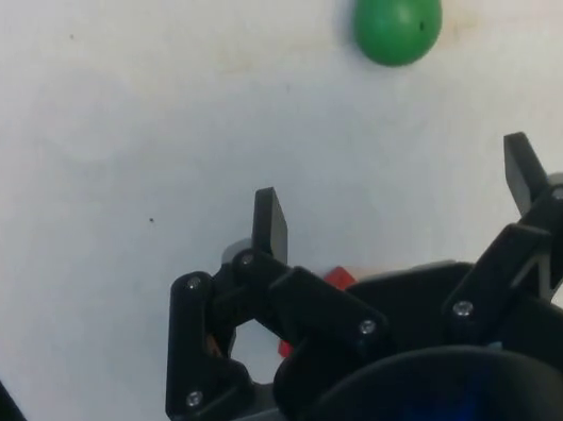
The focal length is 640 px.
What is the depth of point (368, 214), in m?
0.393
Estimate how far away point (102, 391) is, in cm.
49.9
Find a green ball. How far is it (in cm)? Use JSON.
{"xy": [396, 28], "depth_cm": 29.0}
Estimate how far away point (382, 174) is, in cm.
37.8
